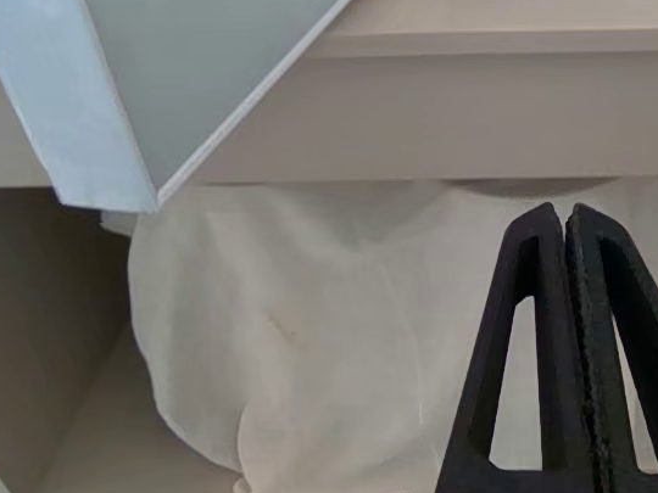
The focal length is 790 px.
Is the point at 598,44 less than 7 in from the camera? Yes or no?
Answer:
No
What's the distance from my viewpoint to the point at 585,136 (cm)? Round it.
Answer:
Its depth is about 46 cm.
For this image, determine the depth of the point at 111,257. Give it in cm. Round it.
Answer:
About 103 cm from the camera.
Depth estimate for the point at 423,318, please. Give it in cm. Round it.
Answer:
That's 70 cm.
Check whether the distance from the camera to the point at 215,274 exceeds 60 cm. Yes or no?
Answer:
Yes
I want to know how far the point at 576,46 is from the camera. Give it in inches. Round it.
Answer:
Depth: 17 in.
